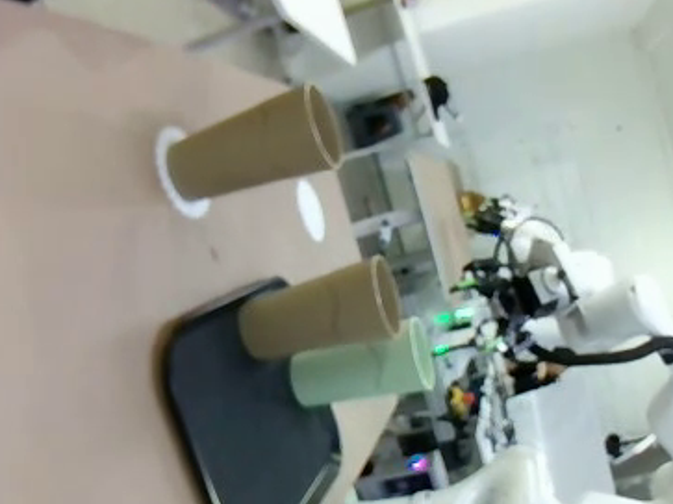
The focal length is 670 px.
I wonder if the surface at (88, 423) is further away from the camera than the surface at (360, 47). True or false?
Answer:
false
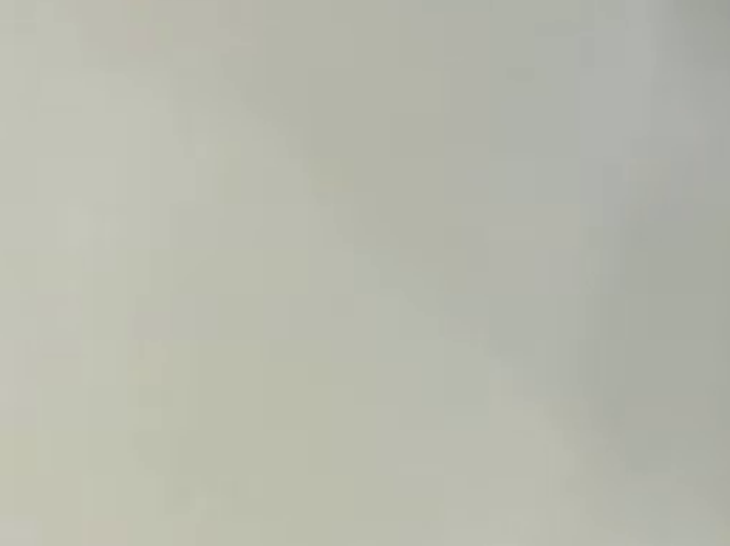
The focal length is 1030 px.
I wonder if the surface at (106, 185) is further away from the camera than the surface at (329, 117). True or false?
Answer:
true
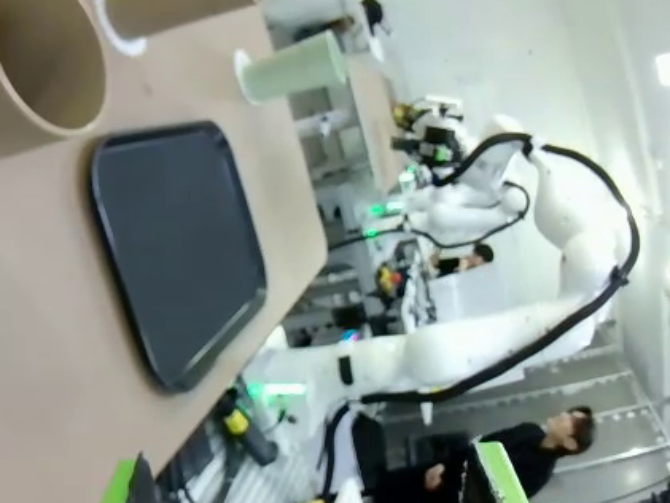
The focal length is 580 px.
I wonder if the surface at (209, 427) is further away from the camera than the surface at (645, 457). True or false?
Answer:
false
